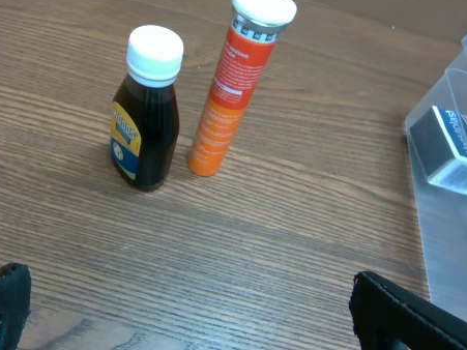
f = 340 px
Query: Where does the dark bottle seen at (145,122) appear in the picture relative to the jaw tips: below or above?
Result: Above.
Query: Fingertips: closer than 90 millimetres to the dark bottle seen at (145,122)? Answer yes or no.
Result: No.
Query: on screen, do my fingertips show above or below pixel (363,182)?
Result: Below.
